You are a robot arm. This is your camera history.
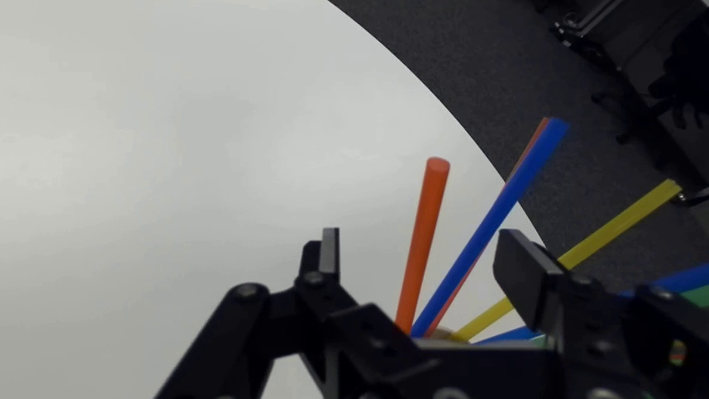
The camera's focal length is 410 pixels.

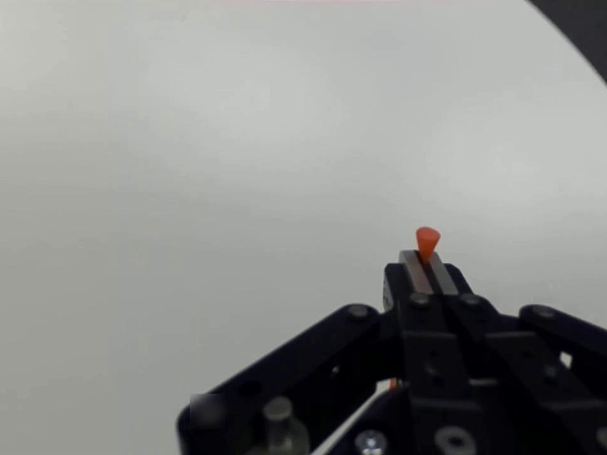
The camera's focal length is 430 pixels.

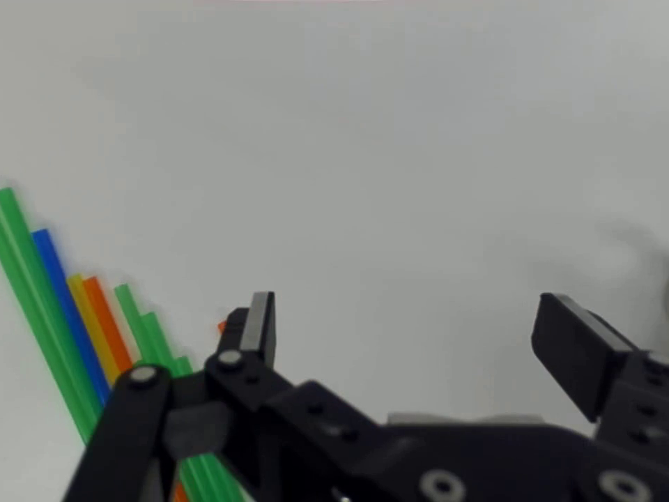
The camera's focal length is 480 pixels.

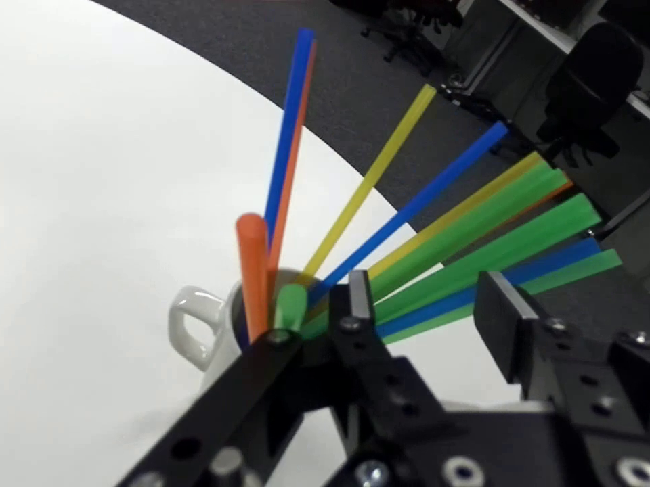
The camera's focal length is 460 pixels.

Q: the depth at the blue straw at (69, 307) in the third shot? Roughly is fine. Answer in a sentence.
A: Seen from the camera, the blue straw at (69, 307) in the third shot lies at a depth of 267 mm.
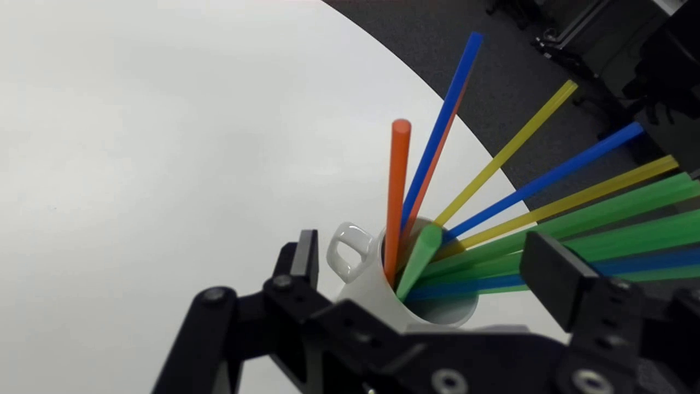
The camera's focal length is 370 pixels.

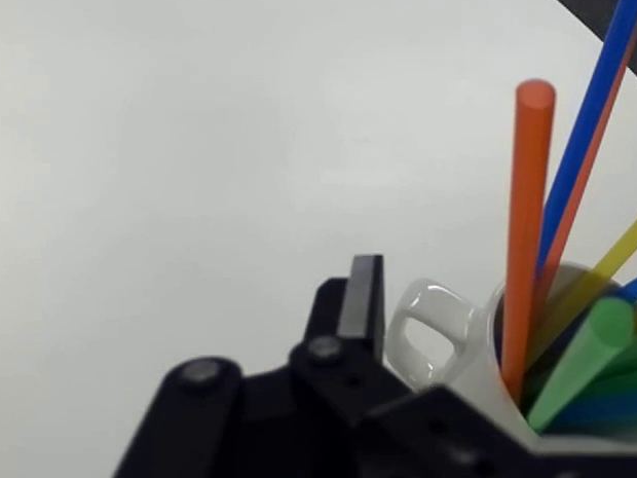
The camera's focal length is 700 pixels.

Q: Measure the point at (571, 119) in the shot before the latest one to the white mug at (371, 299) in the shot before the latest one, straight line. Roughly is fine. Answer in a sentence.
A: Measured in 3D, the distance from the point at (571, 119) in the shot before the latest one to the white mug at (371, 299) in the shot before the latest one is 2868 mm.
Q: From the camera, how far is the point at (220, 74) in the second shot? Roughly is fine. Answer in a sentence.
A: The z-distance from the camera to the point at (220, 74) in the second shot is 468 mm.
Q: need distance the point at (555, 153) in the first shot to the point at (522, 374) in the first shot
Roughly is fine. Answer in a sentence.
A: The Euclidean distance from the point at (555, 153) in the first shot to the point at (522, 374) in the first shot measures 2359 mm.
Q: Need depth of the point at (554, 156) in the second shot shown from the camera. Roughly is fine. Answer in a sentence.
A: By my estimate, the point at (554, 156) in the second shot shown is 537 mm from the camera.
